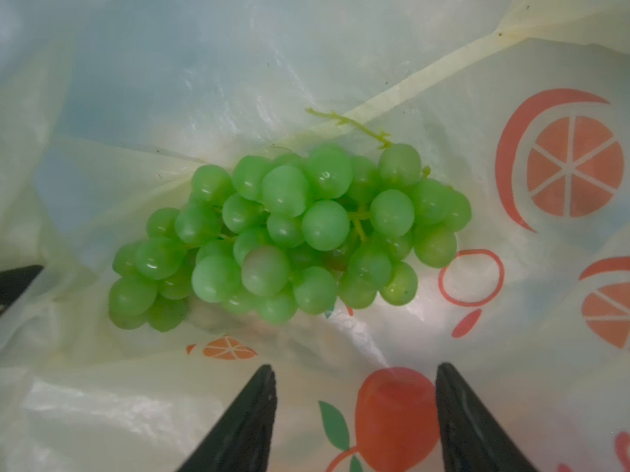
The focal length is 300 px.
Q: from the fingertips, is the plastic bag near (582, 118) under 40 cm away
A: yep
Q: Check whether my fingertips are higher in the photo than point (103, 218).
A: nope
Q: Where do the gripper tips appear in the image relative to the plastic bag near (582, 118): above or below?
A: below
